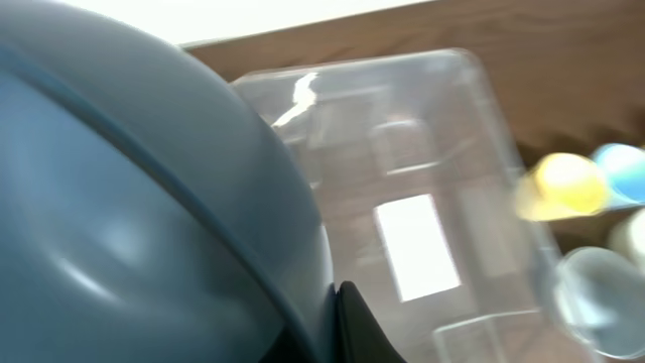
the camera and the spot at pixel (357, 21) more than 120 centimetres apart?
No
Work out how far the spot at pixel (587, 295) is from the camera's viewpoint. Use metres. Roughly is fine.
0.43 metres
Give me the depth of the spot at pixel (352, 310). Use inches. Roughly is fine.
3 inches
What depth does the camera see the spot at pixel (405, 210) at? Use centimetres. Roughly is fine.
44 centimetres
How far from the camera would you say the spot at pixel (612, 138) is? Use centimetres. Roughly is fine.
53 centimetres
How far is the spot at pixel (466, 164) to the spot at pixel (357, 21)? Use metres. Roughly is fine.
0.30 metres
